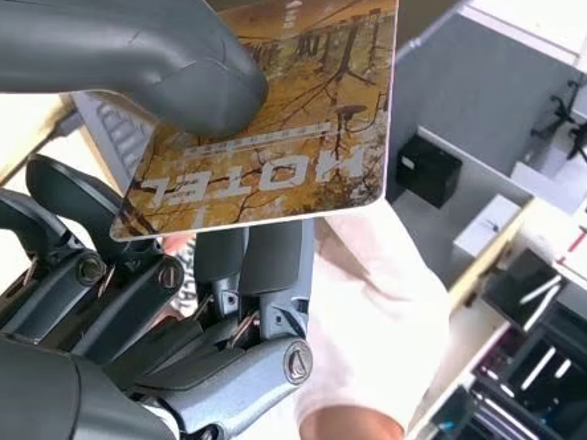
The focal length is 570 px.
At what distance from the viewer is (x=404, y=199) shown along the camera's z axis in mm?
3234

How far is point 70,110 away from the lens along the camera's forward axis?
457 millimetres

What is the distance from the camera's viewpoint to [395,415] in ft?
2.424

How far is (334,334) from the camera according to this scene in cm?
72.8

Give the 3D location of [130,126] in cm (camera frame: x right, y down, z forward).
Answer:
(-14.4, -8.2, 49.8)

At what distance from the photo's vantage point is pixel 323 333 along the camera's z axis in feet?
2.399

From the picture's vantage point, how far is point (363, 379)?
28.50 inches

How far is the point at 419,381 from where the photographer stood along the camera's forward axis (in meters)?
0.752

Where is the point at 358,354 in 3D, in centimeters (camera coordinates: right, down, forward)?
(8.2, 17.1, 72.4)

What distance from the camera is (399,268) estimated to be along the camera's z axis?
0.708 metres

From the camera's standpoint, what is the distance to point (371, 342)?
2.377 feet

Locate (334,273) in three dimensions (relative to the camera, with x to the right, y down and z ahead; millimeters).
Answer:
(52, 69, 734)
